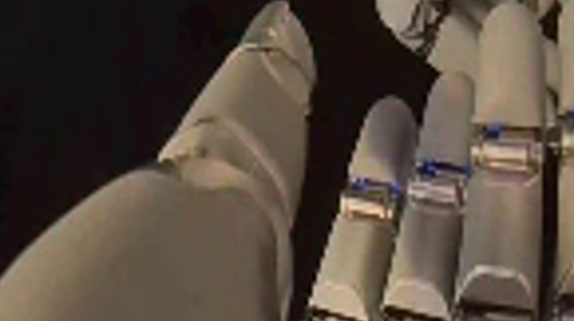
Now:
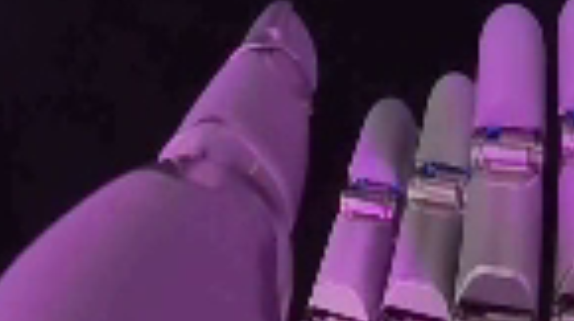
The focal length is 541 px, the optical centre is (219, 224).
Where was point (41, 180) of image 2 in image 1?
[44, 142]
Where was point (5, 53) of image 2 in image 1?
[11, 17]
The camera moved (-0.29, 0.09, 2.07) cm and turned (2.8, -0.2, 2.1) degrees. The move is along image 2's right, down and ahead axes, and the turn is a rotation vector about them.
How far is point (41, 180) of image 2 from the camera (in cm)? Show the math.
Same point in image 1: (44, 142)
Lens distortion: too large to triangulate
Depth by eye: about 64.3 cm
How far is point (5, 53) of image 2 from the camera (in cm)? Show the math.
Same point in image 1: (11, 17)
Lens distortion: too large to triangulate
Depth by eye: about 70.1 cm
